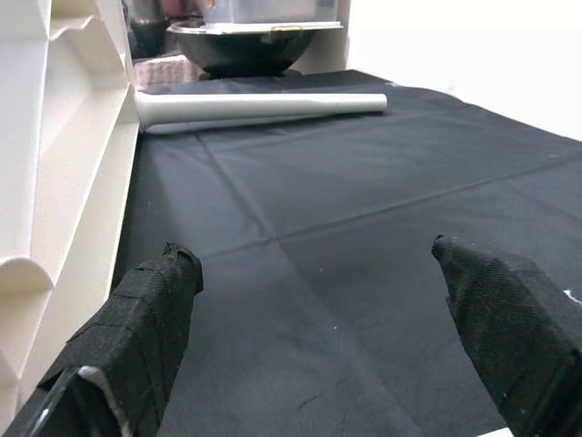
1. If I'm looking through this camera, how far away is point (143,242)? Answer in centimetres.
about 31.5 cm
2. Depth reading at the dark bowl at (240,45)? Answer in centimetres.
about 84.9 cm
3. camera to point (285,332) distance pls
Answer in centimetres.
about 23.7 cm
4. Determine the distance from point (241,72) to the dark bowl at (240,45). Answer in centimetres.
about 8.0 cm
5. What's the depth of point (471,197) in this frame? Answer in centimetres.
about 39.2 cm
6. How do point (175,200) and point (426,105) compare, which is closer to the camera?
point (175,200)
7. Quick one: depth of point (205,421)? Answer in centimetres.
about 18.8 cm
8. Is the gap between the camera and point (241,72) smaller than 40 cm?
no
